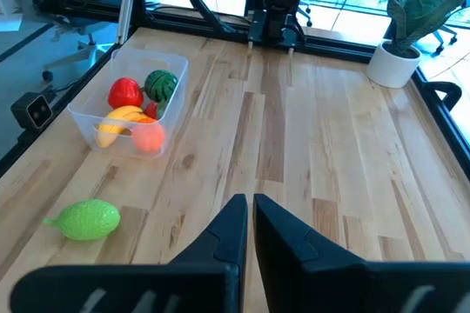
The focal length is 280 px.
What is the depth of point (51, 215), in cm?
36.7
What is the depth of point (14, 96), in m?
1.946
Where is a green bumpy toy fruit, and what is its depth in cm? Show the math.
Pixel: (87, 221)
Endpoints: (76, 203), (88, 239)
Apparent size = √((88 − 76)² + (239 − 203)²) = 38 px
Physical size ≈ 4.4 cm
Depth = focal length × physical size / apparent size = 280 × 4.4 / 38 = 32.4 cm
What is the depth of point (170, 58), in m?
0.528
